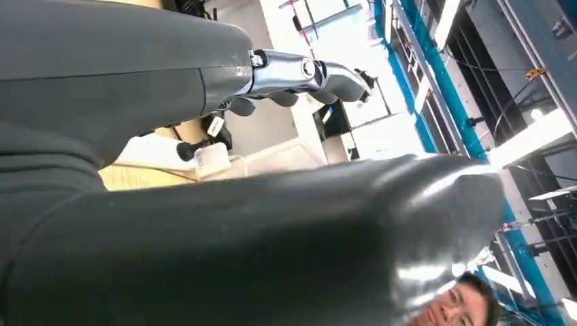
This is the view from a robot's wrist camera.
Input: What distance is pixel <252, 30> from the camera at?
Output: 906 mm or so.
